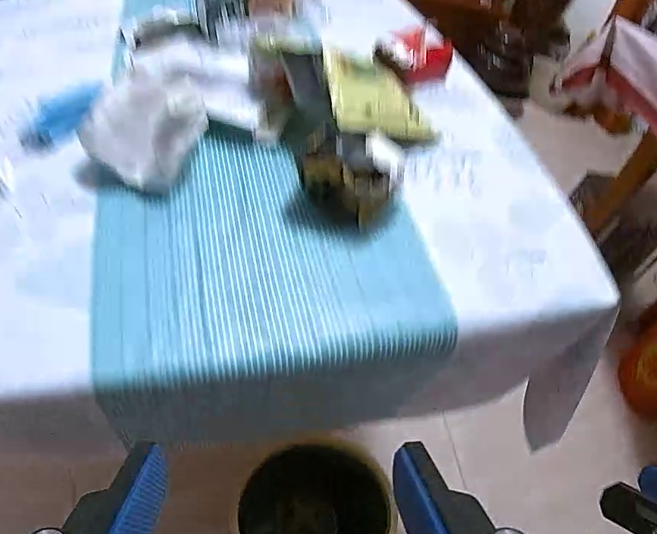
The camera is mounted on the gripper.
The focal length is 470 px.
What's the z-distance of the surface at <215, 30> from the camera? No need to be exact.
Approx. 45 cm
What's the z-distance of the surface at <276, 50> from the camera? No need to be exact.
Approx. 35 cm
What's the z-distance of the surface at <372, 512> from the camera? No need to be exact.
Approx. 67 cm
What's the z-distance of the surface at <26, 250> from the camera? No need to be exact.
Approx. 27 cm
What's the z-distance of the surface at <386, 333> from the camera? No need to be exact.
Approx. 29 cm
